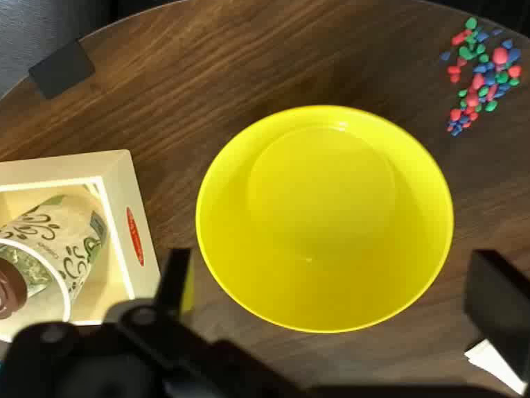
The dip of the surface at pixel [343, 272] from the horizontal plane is 66 deg.
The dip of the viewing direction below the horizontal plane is 65 deg.
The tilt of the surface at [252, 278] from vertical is 19 deg.
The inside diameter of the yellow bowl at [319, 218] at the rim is 16.6 cm.
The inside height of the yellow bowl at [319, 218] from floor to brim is 6.1 cm.
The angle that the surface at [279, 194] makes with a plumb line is 88 deg.
